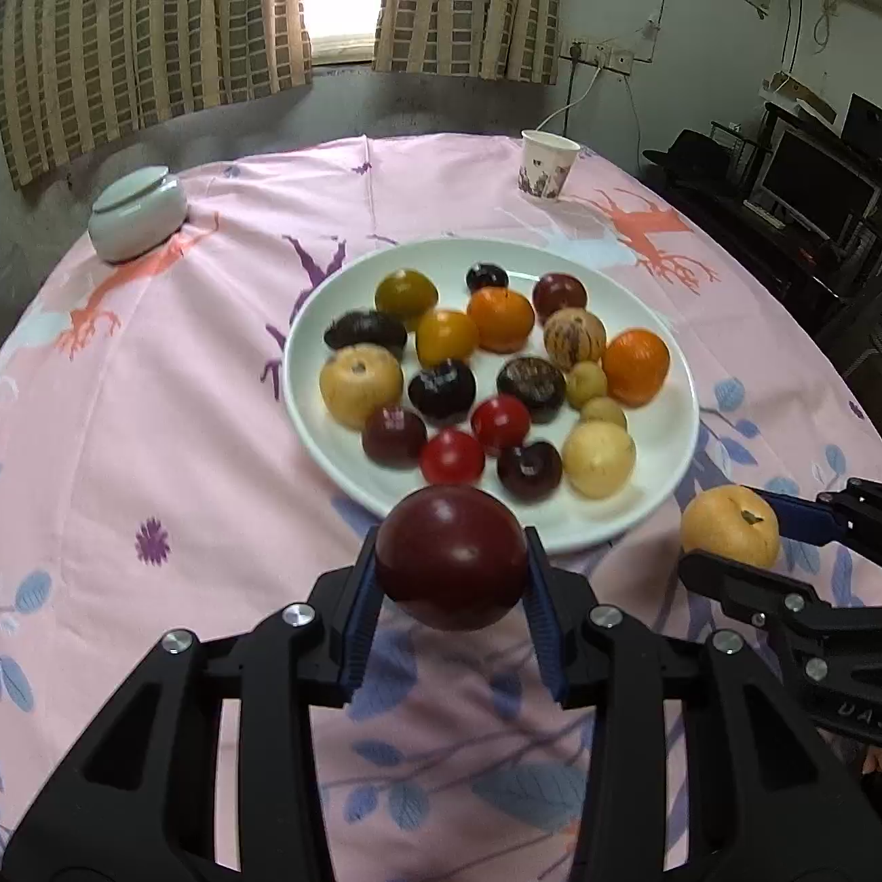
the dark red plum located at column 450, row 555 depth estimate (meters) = 0.09
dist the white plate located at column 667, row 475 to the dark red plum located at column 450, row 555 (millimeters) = 158
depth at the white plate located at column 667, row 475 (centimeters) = 20
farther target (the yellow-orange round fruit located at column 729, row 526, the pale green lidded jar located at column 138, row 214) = pale green lidded jar
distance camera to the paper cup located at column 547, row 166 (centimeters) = 41
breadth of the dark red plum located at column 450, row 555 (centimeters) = 4
